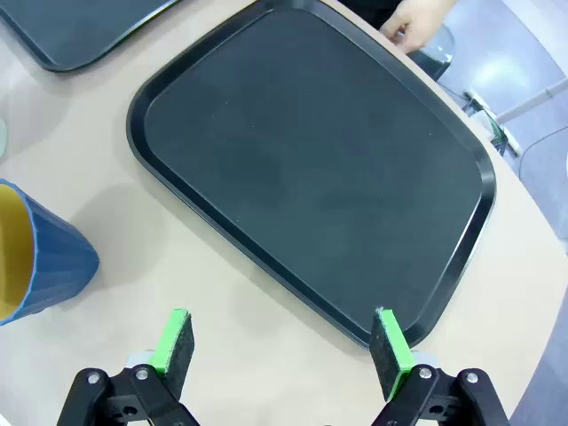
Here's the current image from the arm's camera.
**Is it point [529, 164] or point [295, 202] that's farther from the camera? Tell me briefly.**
Probably point [529, 164].

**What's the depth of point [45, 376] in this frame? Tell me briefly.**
The depth is 20.6 centimetres.

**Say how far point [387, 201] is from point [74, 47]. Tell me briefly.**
Around 36.1 centimetres.

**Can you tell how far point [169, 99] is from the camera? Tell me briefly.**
26.3 centimetres, roughly.

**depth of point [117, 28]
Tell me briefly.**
Point [117, 28] sits about 26.1 centimetres away.

